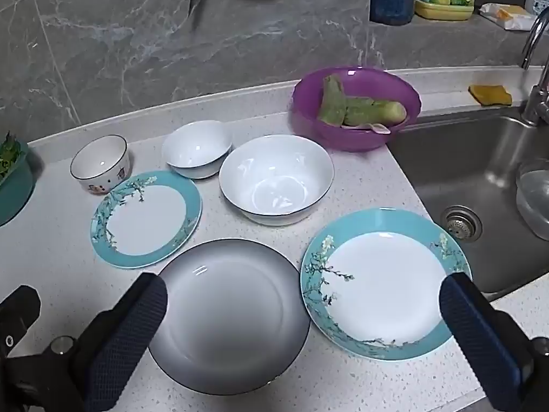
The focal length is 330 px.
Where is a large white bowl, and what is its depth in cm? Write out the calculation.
Position in the image: (275, 180)
Edge pixels: (242, 214), (309, 139)
Apparent size = √((309 − 242)² + (214 − 139)²) = 101 px
True size ≈ 15.1 cm
Depth = focal length × true size ÷ apparent size = 330 × 15.1 ÷ 101 = 49.3 cm
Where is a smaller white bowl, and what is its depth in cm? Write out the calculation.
Position in the image: (197, 148)
Edge pixels: (167, 165), (229, 134)
Apparent size = √((229 − 167)² + (165 − 134)²) = 69 px
True size ≈ 11.5 cm
Depth = focal length × true size ÷ apparent size = 330 × 11.5 ÷ 69 = 55.0 cm
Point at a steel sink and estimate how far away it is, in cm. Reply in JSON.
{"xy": [517, 183], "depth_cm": 72.8}
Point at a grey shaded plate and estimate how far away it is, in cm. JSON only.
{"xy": [228, 315], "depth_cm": 36.9}
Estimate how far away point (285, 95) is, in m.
0.641
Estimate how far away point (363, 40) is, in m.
0.607
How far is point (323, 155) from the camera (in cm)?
48.2
